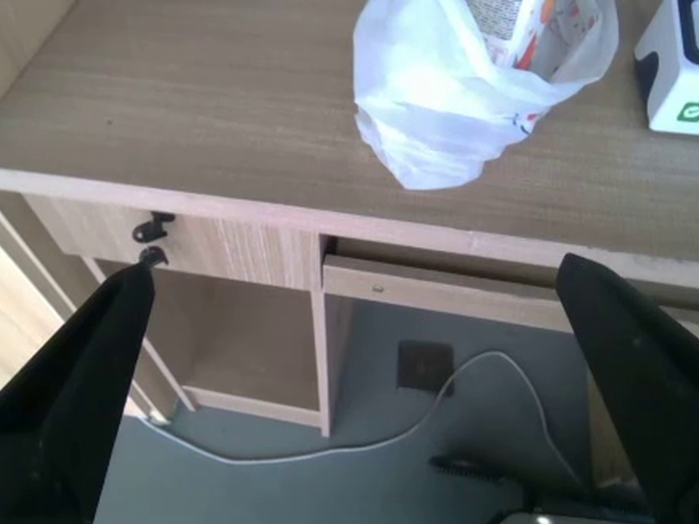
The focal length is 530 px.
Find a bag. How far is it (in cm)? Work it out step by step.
Pixel: (449, 106)
Edges: (355, 94), (574, 94)
Apparent size = 574 - 355 = 219 px
Physical size: about 15.1 cm
Depth = focal length * physical size / apparent size = 530 * 15.1 / 219 = 36.5 cm
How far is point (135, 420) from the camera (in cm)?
109.7
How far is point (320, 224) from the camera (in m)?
0.43
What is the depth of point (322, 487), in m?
1.01
